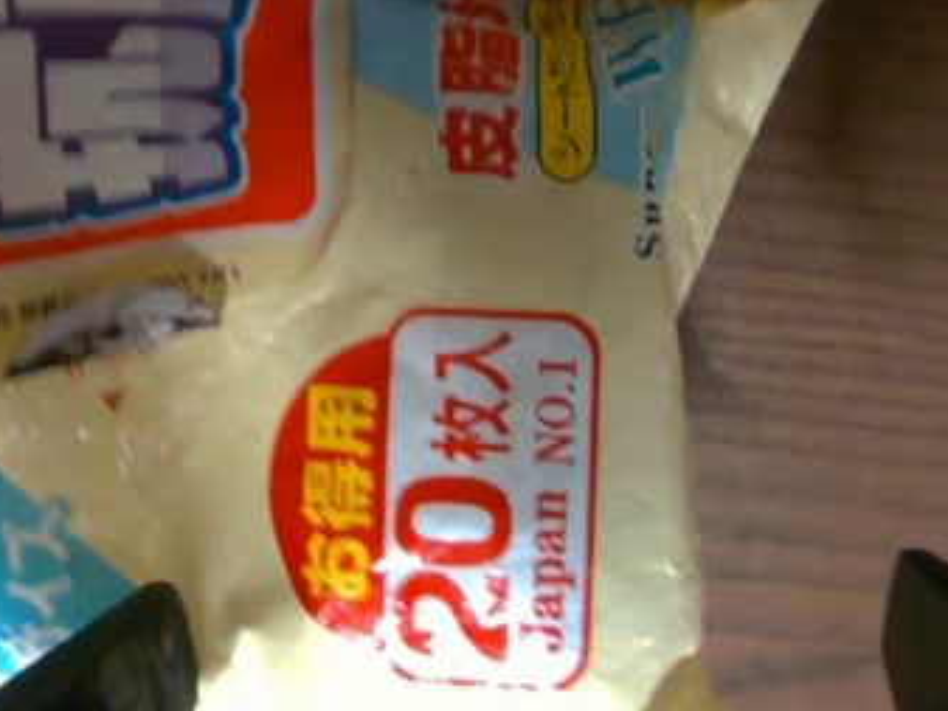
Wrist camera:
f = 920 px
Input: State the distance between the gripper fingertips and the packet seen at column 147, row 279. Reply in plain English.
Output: The separation between the fingertips and the packet seen at column 147, row 279 measures 2.0 in.
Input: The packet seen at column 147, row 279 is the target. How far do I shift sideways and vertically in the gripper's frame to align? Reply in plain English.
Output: In the gripper's frame, pointing the fingers straight at the packet seen at column 147, row 279 calls for a shift of 1.3 in to the left and 1.5 in up.
